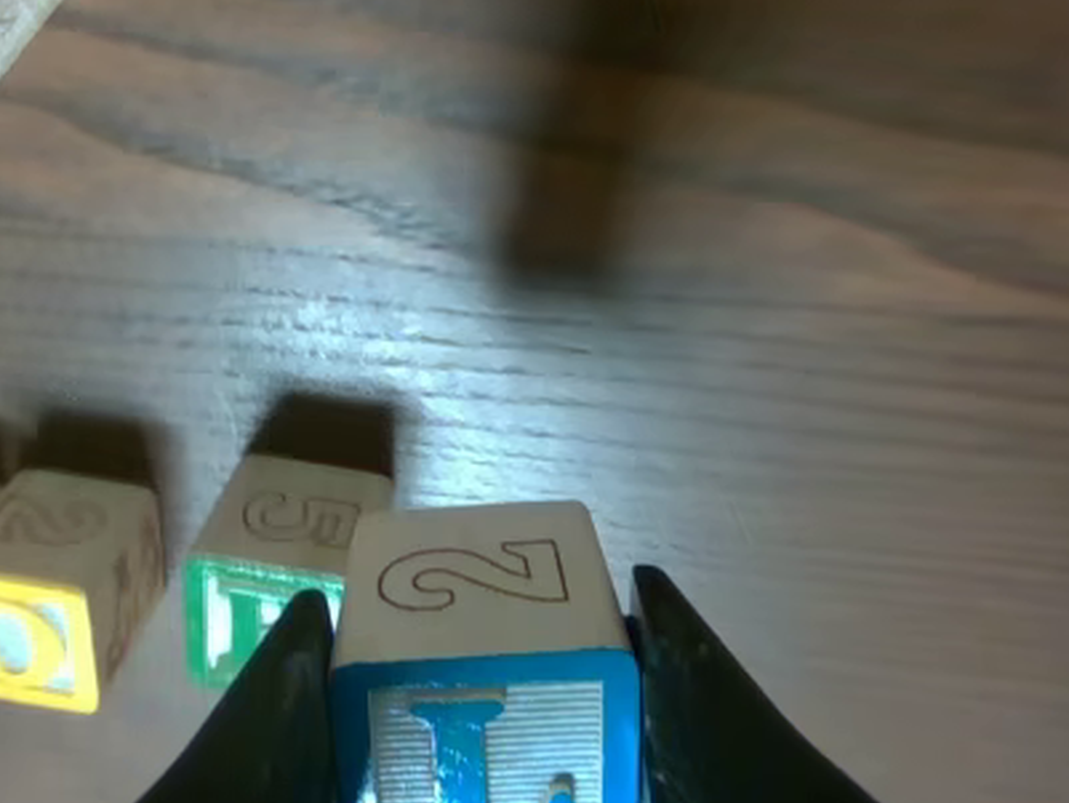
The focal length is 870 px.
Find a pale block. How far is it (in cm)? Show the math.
Pixel: (46, 585)
Edges: (25, 703), (63, 472)
Size in the image = sqrt((63 - 25)**2 + (703 - 472)**2) = 234 px
True size ~ 4.3 cm
Distance from the camera = focal length * true size / size in the image = 870 * 4.3 / 234 = 16.0 cm
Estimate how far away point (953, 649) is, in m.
0.168
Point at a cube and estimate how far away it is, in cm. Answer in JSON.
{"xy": [483, 660], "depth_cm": 8.0}
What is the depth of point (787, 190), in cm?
13.3
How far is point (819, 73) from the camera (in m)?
0.125
